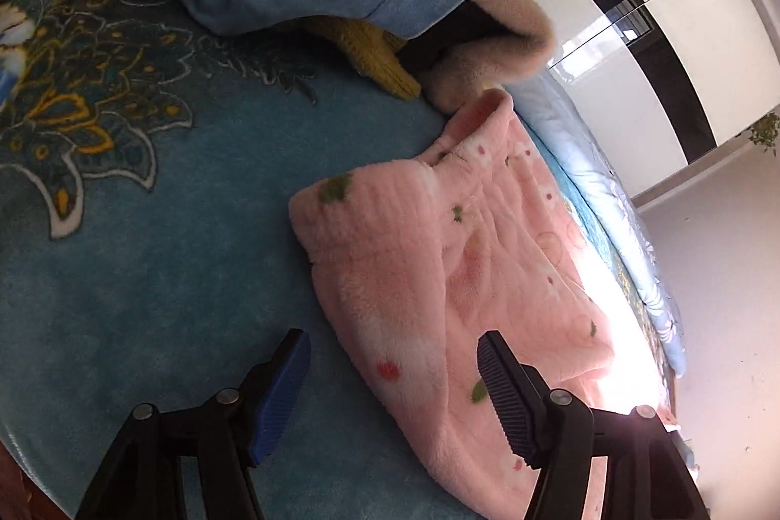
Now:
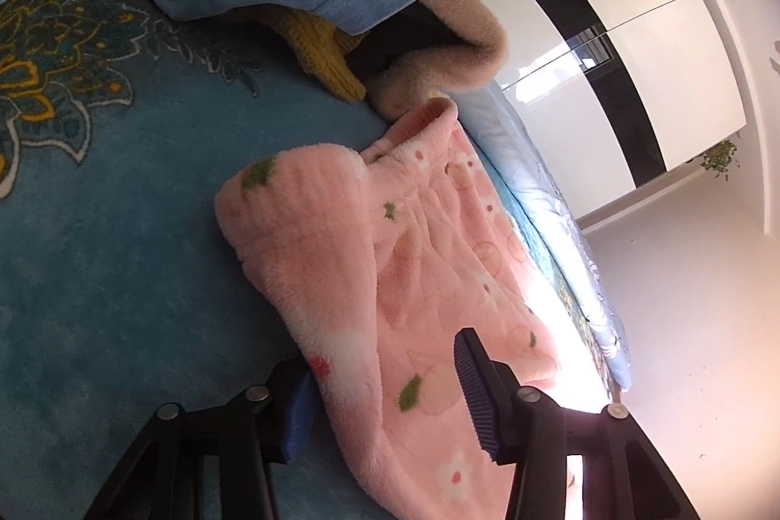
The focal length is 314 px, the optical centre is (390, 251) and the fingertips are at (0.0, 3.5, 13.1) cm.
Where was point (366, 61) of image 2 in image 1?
[417, 56]
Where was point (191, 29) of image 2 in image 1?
[239, 41]
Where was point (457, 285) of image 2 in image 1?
[523, 279]
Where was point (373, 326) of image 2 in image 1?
[441, 333]
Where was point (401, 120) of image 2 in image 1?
[459, 114]
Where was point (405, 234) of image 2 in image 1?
[473, 234]
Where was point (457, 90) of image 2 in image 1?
[509, 80]
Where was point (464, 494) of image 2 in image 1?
[524, 480]
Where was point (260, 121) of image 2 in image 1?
[323, 129]
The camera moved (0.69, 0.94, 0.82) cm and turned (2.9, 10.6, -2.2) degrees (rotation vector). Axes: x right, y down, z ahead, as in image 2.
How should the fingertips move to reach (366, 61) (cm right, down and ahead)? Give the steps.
Same point in image 1: (417, 56)
Lens distortion: noticeable, but triangulation still works here
Corrected for the turn = (417, 56) rotated by (-2.9, -10.6, 2.2) degrees = (366, 78)
Disparity in y = 78 - 61 = 17 px
Pixels from centre = 78 - 251 = -173 px
Depth = (focal length × move down - pixels from centre × move ahead) / disparity = (314 × 0.94 - (-173) × 0.82) / 17 = (295.16 - (-141.86)) / 17 = 437.02 / 17 = 25.7 cm
Right of the camera ≈ -2.3 cm
Down from the camera ≈ -18.0 cm
From the fingertips = (right, down, depth) - fingertips = (-2.3, -18.0, 25.7) - (0.0, 3.5, 13.1) = (-2.3, -21.5, 12.6) cm
Would the fingertips close on that exact spot? no
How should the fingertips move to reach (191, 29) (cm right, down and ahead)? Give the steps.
Same point in image 1: (239, 41)
Lens distortion: too large to triangulate
Depth ≈ 14.0 cm
Right of the camera ≈ -13.6 cm
Down from the camera ≈ -15.1 cm
From the fingertips = (right, down, depth) - fingertips = (-13.6, -15.1, 14.0) - (0.0, 3.5, 13.1) = (-13.6, -18.6, 0.9) cm
Would the fingertips close on that exact spot? no
